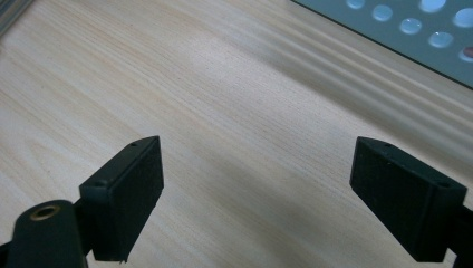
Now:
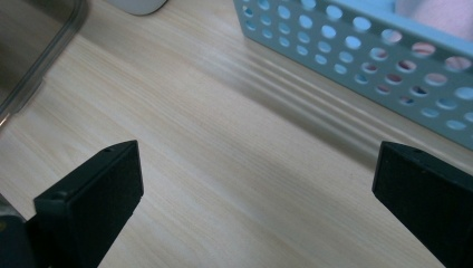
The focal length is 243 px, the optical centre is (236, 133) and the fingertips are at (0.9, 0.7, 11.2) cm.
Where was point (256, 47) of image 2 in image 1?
[302, 13]
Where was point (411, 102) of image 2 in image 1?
out of view
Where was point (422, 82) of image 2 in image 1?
out of view
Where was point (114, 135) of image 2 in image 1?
[103, 128]
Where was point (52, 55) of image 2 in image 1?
[11, 14]
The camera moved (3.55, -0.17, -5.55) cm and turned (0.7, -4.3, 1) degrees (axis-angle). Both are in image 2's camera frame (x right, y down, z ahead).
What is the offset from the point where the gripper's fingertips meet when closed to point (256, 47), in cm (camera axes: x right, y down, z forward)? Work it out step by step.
In image 1: (302, 13)
Lens distortion: small
With the camera's turn undone = (302, 13) rotated by (-0.7, 4.3, -1) degrees = (319, 13)
Shift in x = 319 − 256 = 63 px
Pixels from centre = 319 − 236 = 83 px
Depth = (focal length × move right − pixels from centre × move ahead) / shift = (243 × 3.55 − 83 × (-5.55)) / 63 = (862.65 − (-460.65)) / 63 = 1323.3 / 63 = 21.0 cm
Right of the camera = (x − centre x) × depth / focal length = (256 − 236) × 21.0 / 243 = 1.7 cm
Down from the camera = (y − centre y) × depth / focal length = (47 − 133) × 21.0 / 243 = -7.4 cm
Offset = (right, down, depth) − fingertips = (1.7, -7.4, 21.0) − (0.9, 0.7, 11.2) = (0.8, -8.1, 9.8) cm
Between the fingers? no
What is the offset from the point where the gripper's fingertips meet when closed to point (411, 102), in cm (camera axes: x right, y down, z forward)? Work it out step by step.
In image 1: out of view, so can't triangulate
Depth by eye ≈ 15.3 cm
Right of the camera = (x − centre x) × depth / focal length = (411 − 236) × 15.3 / 243 = 11.0 cm
Down from the camera = (y − centre y) × depth / focal length = (102 − 133) × 15.3 / 243 = -2.0 cm
Offset = (right, down, depth) − fingertips = (11.0, -2.0, 15.3) − (0.9, 0.7, 11.2) = (10.1, -2.7, 4.1) cm
Between the fingers? no
